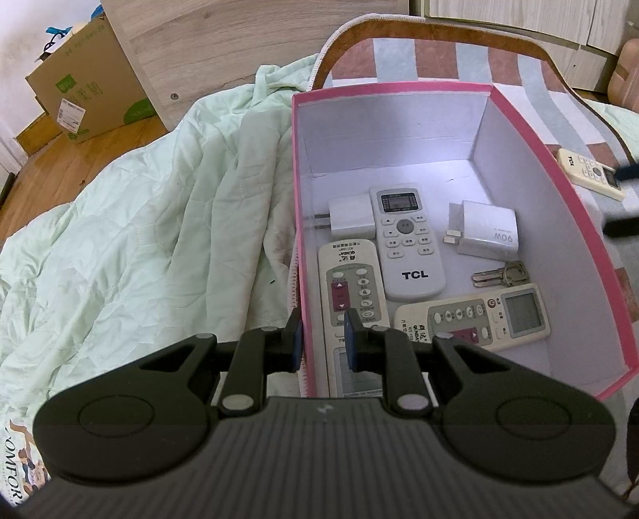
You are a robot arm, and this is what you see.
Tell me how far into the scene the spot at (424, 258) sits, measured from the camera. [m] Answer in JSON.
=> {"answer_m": 0.248}
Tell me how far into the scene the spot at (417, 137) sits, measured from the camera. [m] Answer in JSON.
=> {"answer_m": 0.289}
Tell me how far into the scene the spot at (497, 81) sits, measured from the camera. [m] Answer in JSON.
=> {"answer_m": 0.373}
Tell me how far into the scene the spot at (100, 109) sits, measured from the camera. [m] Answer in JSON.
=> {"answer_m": 0.473}
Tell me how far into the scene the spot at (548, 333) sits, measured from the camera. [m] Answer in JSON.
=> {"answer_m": 0.196}
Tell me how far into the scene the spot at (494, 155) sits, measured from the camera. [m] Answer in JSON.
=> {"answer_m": 0.264}
